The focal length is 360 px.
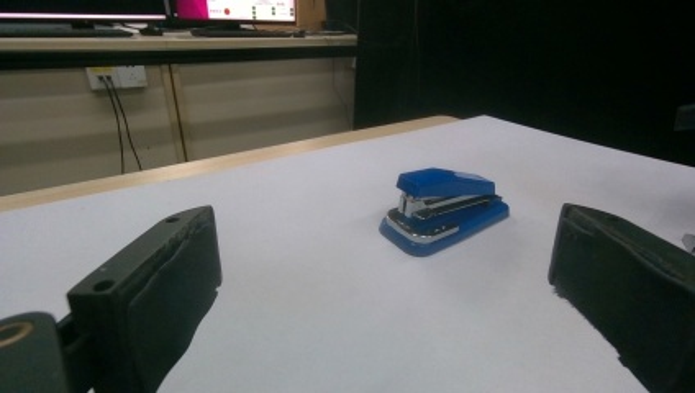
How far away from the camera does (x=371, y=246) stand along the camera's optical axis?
0.980ft

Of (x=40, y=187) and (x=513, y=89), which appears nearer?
(x=513, y=89)

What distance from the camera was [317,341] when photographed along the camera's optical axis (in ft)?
0.69

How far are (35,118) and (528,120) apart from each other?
1.48 m

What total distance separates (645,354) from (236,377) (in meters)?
0.18

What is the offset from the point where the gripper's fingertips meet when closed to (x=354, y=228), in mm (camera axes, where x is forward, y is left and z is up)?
(210, 3, -23)

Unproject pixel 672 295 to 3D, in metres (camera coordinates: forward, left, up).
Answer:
(0.055, -0.051, -0.016)

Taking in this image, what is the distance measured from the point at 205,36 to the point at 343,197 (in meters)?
1.31

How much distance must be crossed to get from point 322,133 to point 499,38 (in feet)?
3.42

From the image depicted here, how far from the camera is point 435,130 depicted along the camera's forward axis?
618 mm

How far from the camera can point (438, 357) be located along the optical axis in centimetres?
20.3

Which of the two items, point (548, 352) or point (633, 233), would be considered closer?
point (633, 233)

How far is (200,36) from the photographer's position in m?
1.39

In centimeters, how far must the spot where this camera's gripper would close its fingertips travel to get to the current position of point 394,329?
13.3

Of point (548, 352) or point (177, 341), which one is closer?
point (177, 341)

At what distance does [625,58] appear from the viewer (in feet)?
2.53

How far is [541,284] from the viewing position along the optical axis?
26.5 centimetres

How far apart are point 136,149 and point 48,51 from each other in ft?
1.28

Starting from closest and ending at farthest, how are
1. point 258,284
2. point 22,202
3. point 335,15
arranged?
point 258,284
point 22,202
point 335,15

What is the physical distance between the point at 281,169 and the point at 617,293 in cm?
39.2

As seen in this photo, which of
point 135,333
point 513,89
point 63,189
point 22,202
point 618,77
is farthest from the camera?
point 513,89

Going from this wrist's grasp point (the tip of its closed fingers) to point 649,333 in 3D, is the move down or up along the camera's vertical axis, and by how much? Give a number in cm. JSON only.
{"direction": "down", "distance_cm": 1.7}

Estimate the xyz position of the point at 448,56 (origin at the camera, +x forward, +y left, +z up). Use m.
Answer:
(1.186, -0.343, 0.468)

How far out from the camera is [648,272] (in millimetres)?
59

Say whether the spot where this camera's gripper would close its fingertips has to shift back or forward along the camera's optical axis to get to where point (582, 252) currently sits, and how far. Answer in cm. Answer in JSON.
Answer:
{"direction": "back", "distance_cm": 3.9}

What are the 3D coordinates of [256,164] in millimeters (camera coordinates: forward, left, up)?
(441, 111, 39)

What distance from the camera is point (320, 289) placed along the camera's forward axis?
0.25 m
